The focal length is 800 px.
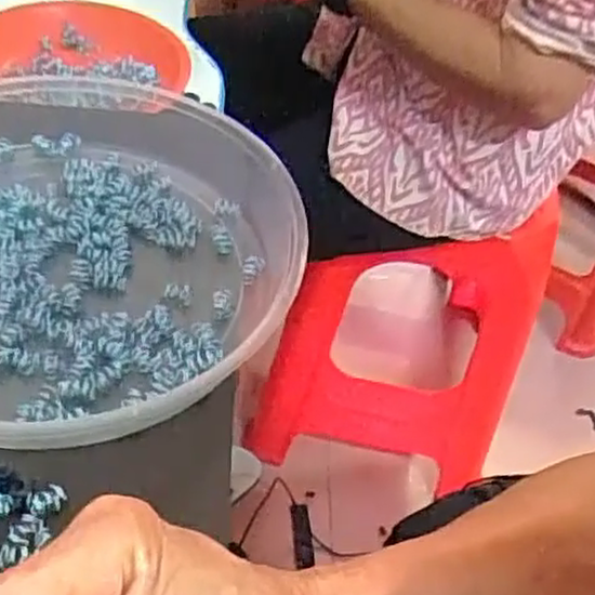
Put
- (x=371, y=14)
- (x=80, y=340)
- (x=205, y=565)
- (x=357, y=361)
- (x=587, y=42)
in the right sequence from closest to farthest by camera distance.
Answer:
(x=205, y=565) < (x=80, y=340) < (x=587, y=42) < (x=371, y=14) < (x=357, y=361)

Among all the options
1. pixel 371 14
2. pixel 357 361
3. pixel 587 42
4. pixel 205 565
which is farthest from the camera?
pixel 357 361

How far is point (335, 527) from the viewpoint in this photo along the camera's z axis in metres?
1.16

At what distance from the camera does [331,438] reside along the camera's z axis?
3.908 feet

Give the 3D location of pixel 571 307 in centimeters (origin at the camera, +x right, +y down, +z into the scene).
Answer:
(46.4, 2.1, 140.7)

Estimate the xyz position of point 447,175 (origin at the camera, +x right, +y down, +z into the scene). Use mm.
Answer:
(143, -116, 799)

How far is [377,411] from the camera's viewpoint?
1122 millimetres

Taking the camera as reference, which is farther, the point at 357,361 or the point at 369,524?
the point at 357,361

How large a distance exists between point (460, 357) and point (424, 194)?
0.70 meters

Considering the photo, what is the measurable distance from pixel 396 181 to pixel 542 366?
851 mm

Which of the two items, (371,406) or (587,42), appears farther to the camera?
(371,406)

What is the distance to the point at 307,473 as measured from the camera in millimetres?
1188

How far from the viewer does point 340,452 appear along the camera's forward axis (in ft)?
3.94

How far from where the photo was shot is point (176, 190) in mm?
431

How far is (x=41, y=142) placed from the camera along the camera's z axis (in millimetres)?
450

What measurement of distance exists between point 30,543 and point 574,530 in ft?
0.69

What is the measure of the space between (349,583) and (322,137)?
71.5 centimetres

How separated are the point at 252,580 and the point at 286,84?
2.495ft

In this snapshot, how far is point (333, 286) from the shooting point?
0.99m

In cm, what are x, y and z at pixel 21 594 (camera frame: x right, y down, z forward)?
(-7.3, 7.8, 20.1)

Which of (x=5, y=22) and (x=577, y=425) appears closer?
(x=5, y=22)

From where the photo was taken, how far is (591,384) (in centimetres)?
154.7

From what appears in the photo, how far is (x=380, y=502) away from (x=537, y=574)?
35.75 inches
